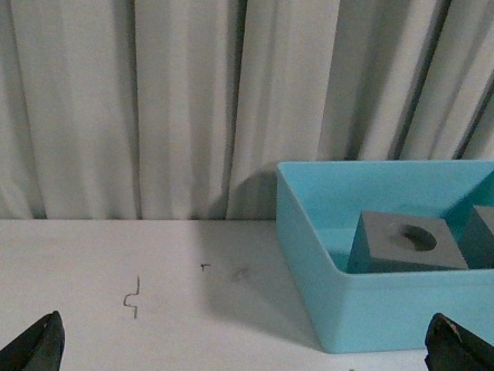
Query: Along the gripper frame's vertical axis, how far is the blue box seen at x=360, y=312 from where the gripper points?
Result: The gripper should go 19.7 cm down.
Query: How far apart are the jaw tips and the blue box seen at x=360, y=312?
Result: Looks like 33.1 cm.
